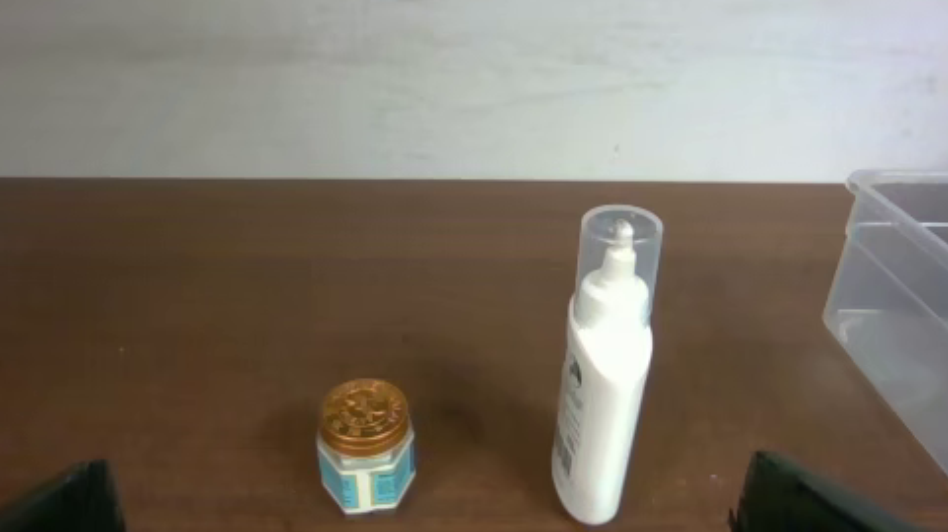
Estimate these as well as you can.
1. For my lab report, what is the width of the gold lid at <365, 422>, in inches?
approx. 1.4 inches
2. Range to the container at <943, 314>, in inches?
approx. 12.3 inches
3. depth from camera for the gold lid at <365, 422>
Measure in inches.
approx. 10.8 inches
